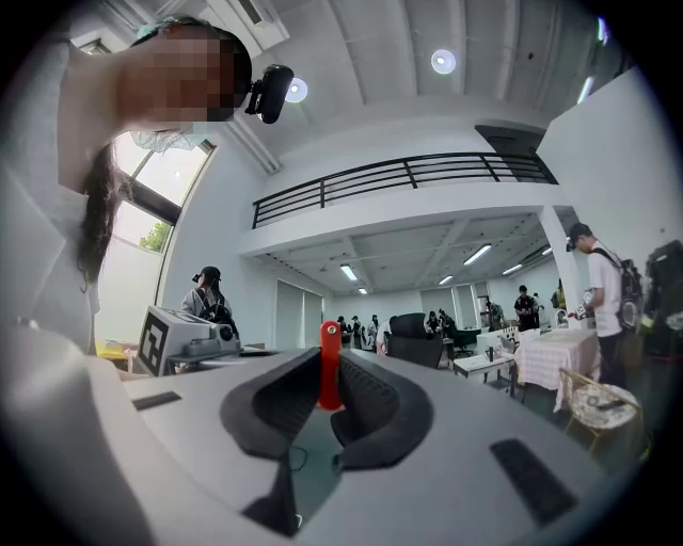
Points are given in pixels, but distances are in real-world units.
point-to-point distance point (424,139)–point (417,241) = 218 centimeters
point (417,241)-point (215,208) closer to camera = point (215,208)
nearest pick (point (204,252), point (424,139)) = point (204,252)
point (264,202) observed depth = 315 centimeters
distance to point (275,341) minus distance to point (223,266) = 107 centimeters
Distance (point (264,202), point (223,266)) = 164 centimeters
